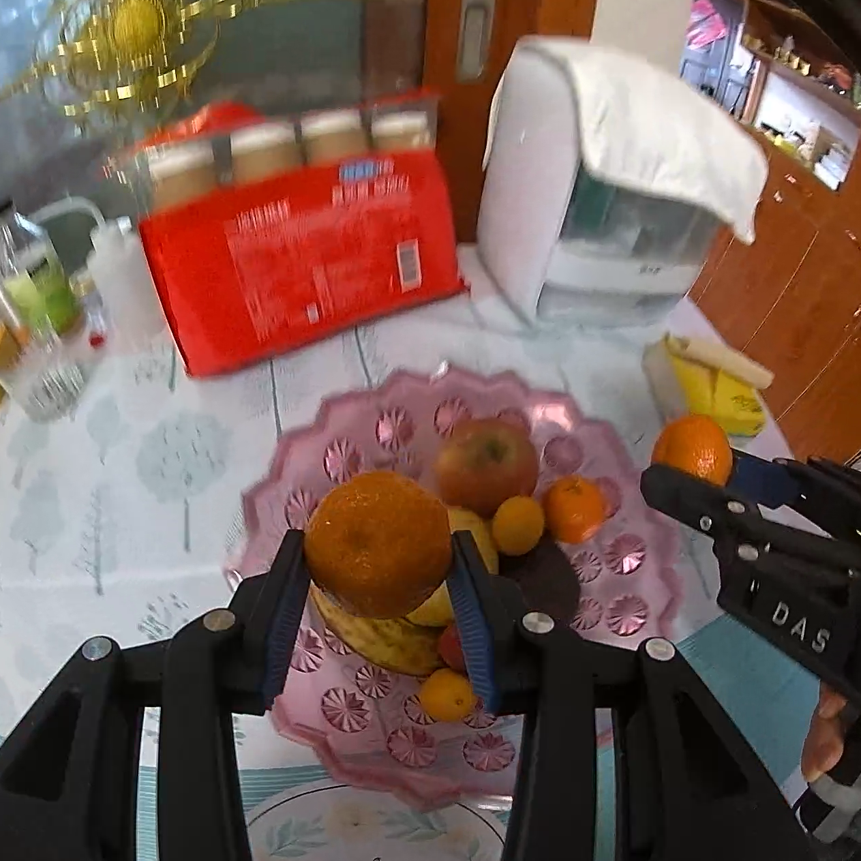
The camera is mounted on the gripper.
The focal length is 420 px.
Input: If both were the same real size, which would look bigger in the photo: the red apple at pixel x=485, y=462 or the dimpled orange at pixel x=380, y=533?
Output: The dimpled orange.
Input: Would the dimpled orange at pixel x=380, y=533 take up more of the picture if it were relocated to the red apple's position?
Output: No.
